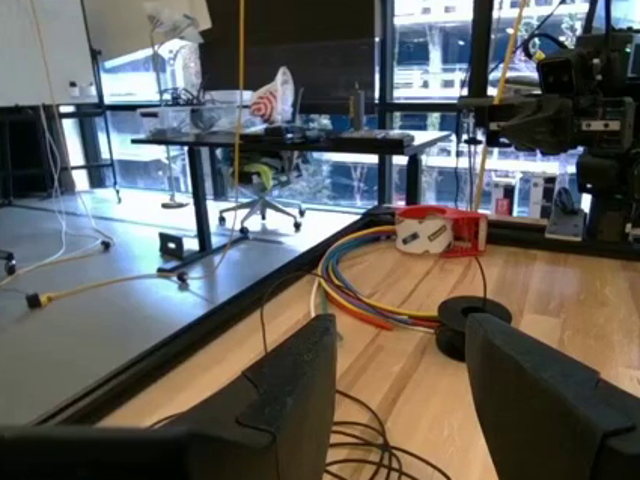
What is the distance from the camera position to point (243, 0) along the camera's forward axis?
3452 mm

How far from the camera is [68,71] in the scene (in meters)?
4.09

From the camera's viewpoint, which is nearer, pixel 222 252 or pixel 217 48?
pixel 222 252

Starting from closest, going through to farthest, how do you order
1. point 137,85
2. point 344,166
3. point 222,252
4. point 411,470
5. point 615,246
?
point 411,470, point 615,246, point 222,252, point 344,166, point 137,85

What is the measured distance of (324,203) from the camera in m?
3.81

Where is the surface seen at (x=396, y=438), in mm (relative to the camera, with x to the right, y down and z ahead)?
(55, 143, 343)

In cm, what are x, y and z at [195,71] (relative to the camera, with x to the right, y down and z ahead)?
(-96.9, -131.4, 388.4)

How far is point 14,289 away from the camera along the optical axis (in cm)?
273.4

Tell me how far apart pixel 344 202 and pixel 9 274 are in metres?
2.22

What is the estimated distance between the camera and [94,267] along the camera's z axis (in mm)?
3043

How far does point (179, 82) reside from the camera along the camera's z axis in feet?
12.95

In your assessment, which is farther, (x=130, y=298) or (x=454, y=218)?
(x=130, y=298)

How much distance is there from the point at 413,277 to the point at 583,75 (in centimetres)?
31.2

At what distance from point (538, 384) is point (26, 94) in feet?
15.07

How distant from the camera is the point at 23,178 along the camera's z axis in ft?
14.41

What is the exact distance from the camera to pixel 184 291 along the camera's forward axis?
8.729 ft

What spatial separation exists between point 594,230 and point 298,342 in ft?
2.34

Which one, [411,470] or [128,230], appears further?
[128,230]

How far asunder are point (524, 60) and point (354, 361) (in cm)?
89.3

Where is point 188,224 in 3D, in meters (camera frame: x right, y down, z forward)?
(-0.973, -0.110, 3.705)

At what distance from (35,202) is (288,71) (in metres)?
2.60

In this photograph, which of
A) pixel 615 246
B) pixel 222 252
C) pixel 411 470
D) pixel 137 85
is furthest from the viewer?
pixel 137 85

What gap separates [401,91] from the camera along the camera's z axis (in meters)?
3.43
